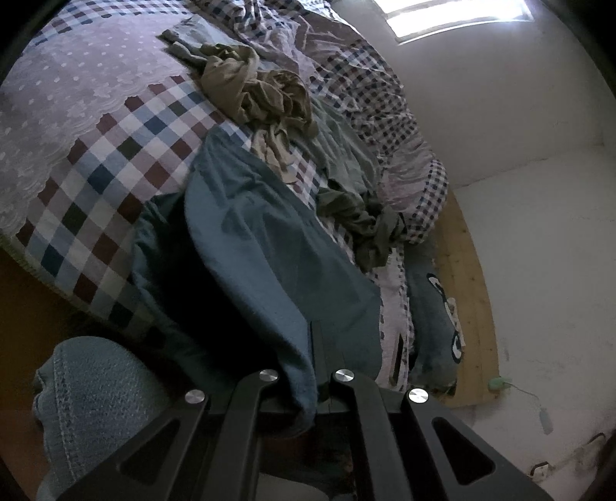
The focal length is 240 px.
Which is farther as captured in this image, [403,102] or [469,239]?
[469,239]

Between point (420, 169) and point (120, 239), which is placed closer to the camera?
point (120, 239)

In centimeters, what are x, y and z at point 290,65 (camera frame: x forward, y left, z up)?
(52.1, 4.0, 60.9)

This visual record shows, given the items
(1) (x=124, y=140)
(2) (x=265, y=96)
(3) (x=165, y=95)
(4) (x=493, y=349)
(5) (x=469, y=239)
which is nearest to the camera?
(1) (x=124, y=140)

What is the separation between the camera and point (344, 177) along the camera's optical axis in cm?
58.5

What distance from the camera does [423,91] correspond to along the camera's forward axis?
100.6 centimetres

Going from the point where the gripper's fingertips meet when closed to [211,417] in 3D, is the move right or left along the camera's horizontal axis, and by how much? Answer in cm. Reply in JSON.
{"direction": "left", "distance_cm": 2.9}

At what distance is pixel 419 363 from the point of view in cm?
73.7

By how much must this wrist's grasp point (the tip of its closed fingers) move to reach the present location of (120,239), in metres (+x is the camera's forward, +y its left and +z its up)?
(0.054, 0.183, 0.062)

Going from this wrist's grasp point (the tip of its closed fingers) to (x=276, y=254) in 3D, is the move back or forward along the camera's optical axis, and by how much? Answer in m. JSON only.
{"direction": "forward", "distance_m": 0.193}

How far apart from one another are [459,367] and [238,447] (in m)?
1.248

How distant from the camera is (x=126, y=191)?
0.183 metres

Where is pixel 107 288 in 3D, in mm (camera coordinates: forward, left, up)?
(177, 196, -21)

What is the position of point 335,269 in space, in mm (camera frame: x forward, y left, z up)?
(421, -58, -5)

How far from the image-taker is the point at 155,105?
204 millimetres

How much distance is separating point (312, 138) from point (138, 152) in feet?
1.448

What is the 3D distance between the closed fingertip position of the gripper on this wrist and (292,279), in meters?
0.209

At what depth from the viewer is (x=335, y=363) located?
0.089m

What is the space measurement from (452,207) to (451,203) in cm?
4.1

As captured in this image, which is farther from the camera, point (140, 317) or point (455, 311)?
point (455, 311)

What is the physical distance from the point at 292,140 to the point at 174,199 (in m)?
0.359

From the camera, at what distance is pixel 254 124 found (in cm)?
37.0

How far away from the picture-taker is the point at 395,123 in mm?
904

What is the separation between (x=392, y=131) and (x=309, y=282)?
96.2 cm

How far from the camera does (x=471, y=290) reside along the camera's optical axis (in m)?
1.076

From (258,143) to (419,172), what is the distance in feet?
3.084

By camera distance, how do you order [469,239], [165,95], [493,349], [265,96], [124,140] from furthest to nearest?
[469,239]
[493,349]
[265,96]
[165,95]
[124,140]
